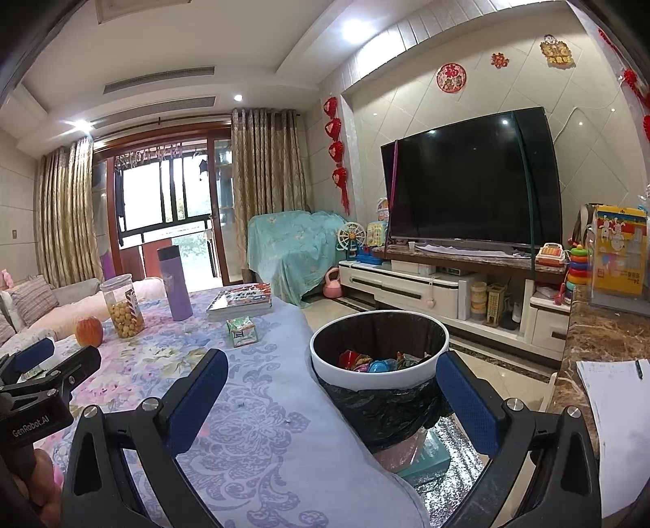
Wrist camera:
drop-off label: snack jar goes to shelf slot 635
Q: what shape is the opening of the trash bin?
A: round
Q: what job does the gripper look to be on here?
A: probably tidying up the living room
Q: distance from the TV cabinet at pixel (427, 288) to the point at (468, 258)?
A: 0.308 metres
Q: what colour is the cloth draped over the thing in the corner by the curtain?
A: teal / turquoise
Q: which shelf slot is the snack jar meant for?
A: slot 635
